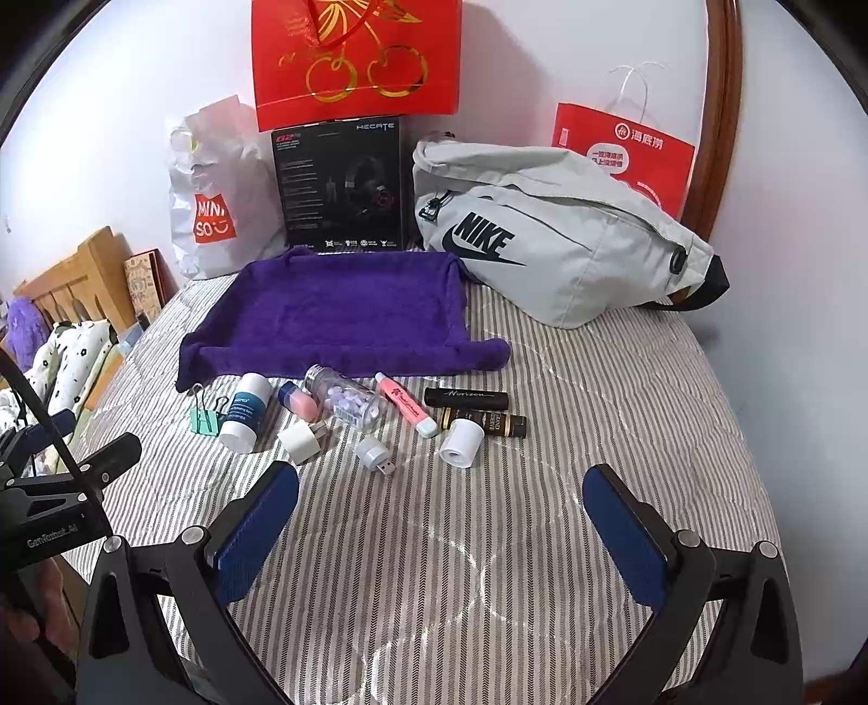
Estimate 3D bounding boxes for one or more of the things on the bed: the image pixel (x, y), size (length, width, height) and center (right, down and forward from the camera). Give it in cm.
- white tape roll: [464, 437], [3.1, 2.8, 2.7], [2.4, 7.8, 27.2] cm
- clear plastic bottle: [357, 406], [8.0, 3.4, 3.5], [-8.9, 4.3, 30.3] cm

